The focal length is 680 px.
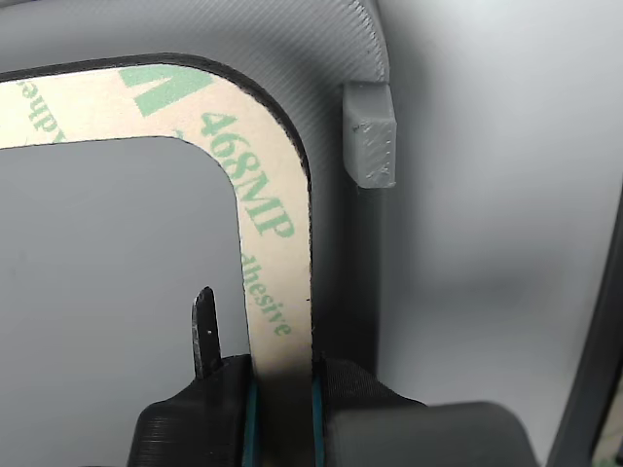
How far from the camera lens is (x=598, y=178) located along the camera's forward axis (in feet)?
0.61

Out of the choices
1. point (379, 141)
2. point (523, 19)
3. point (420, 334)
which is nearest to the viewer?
point (379, 141)

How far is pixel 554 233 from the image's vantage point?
0.20 meters

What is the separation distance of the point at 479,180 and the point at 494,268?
0.102ft

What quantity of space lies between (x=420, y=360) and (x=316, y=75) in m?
0.13

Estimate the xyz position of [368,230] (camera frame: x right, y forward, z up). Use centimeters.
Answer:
(0.9, 14.0, 0.4)

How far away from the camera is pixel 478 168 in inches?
7.33

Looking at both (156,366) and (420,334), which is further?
(420,334)

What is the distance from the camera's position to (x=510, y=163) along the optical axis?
18.5cm

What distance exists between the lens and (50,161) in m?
0.13

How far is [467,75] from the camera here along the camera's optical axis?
0.563 feet

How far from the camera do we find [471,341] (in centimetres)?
21.9

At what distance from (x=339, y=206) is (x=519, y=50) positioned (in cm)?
7.4

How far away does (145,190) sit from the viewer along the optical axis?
0.450 ft

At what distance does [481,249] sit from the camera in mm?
200

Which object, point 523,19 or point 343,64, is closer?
point 343,64

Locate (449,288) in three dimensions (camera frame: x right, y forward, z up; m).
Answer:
(0.040, 0.208, -0.012)

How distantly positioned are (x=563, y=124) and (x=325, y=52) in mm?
89

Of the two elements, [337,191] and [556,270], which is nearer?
[337,191]

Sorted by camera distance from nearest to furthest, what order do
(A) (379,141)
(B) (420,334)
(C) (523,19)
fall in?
(A) (379,141) < (C) (523,19) < (B) (420,334)

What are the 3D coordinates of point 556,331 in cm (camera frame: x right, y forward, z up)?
(8.0, 21.6, -2.8)

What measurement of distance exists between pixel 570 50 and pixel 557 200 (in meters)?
0.05

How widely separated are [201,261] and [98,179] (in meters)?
0.03
